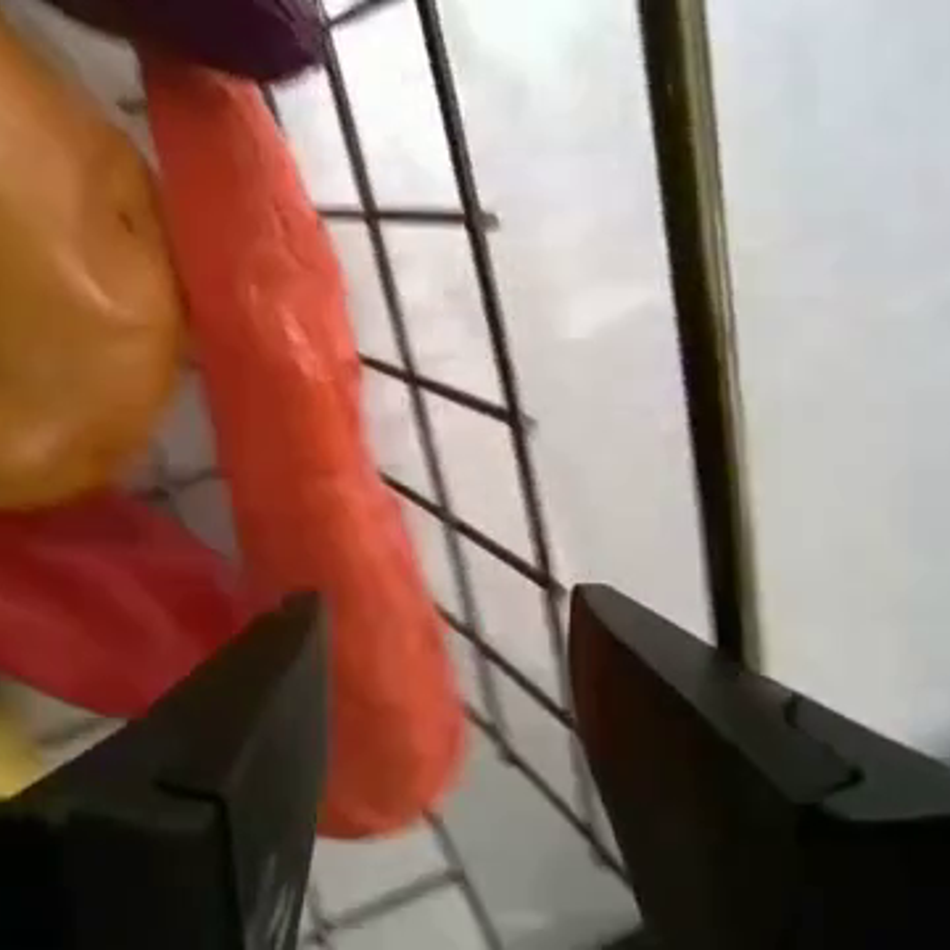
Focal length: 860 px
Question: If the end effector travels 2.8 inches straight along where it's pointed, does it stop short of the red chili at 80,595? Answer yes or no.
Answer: No.

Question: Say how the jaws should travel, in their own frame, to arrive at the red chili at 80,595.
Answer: 2.7 inches left, 1.0 inches down, 2.2 inches forward.

